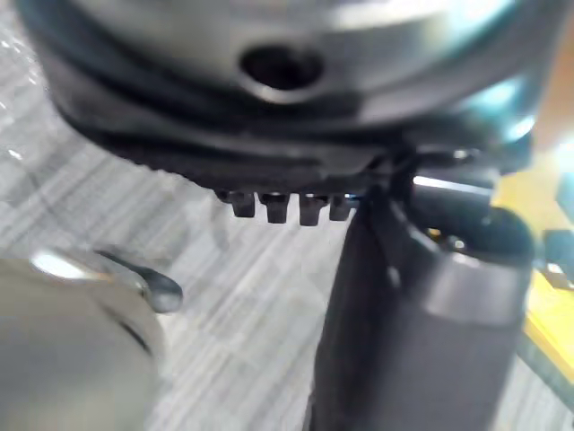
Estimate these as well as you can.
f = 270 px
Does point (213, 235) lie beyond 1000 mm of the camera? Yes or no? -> No.
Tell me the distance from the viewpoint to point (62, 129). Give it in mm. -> 511 mm.
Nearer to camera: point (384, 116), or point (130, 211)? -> Point (384, 116).
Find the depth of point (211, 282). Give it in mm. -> 597 mm.
